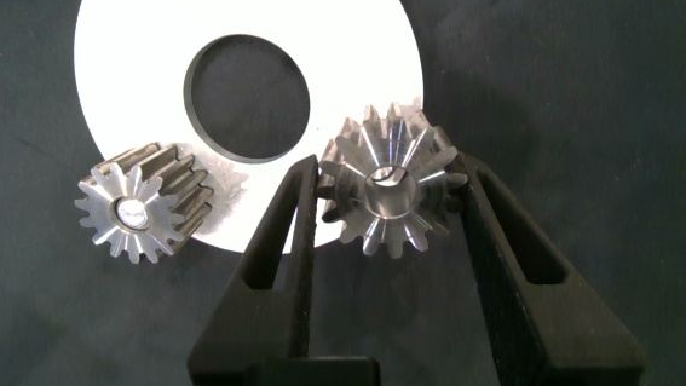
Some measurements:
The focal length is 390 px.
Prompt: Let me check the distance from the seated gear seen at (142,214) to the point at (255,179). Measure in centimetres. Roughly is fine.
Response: 5 cm

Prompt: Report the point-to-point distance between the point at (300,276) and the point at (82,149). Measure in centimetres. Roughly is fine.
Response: 15 cm

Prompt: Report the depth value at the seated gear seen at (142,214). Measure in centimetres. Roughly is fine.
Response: 15 cm

